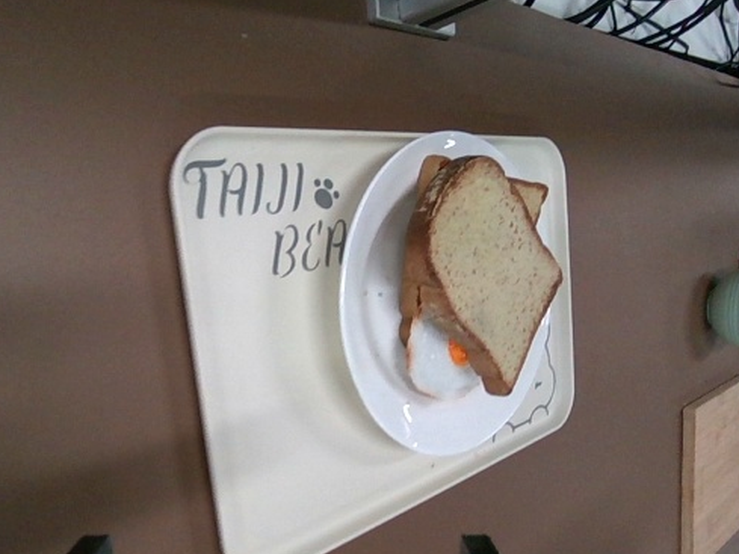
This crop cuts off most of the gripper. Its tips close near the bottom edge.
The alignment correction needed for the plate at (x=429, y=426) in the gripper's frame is 8.9 centimeters to the right and 3.8 centimeters down.
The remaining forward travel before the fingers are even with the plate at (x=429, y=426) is 27.6 centimeters.
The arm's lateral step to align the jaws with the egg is 9.4 centimeters to the right.
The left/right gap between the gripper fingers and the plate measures 8.9 centimeters to the right.
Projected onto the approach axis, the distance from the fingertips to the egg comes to 27.2 centimeters.
